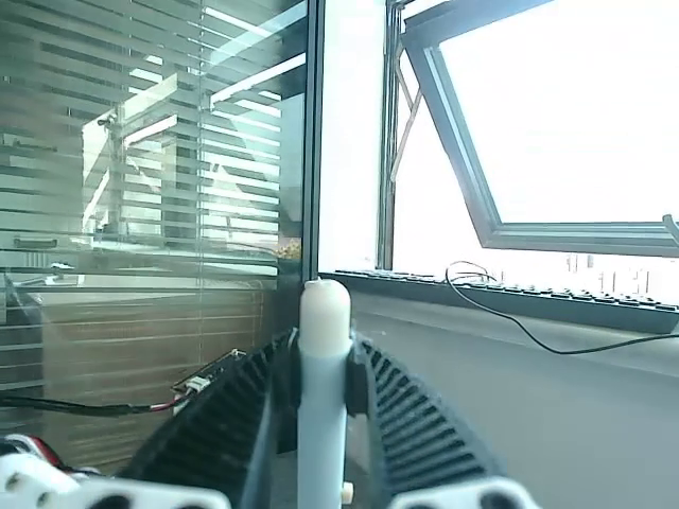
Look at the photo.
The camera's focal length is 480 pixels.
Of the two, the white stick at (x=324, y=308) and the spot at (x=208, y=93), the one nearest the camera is the white stick at (x=324, y=308).
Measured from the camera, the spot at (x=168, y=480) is 8 centimetres away.
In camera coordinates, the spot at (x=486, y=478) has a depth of 8 centimetres.
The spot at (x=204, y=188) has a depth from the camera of 75 centimetres.
